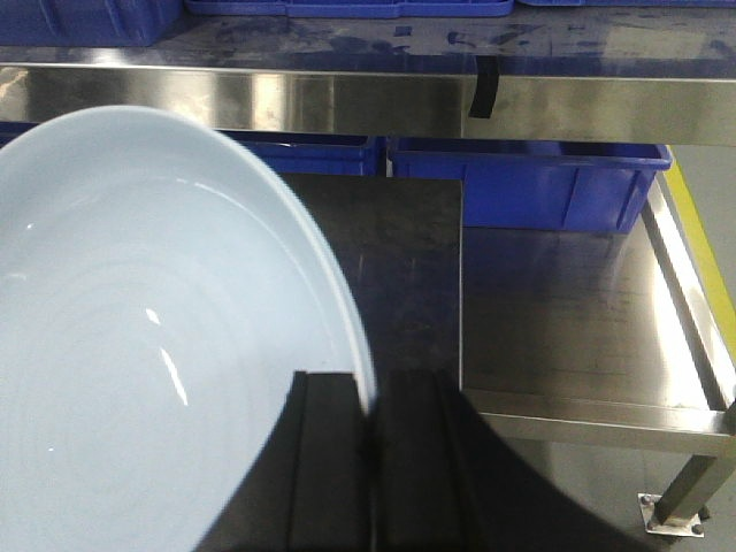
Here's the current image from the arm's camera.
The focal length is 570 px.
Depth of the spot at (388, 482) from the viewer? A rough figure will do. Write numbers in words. Three inches.
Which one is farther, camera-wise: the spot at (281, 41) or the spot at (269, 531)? The spot at (281, 41).
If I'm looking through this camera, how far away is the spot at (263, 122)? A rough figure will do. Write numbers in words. Twenty inches.
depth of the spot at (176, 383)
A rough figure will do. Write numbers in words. Six inches.
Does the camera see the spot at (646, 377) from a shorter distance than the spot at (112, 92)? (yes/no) No.
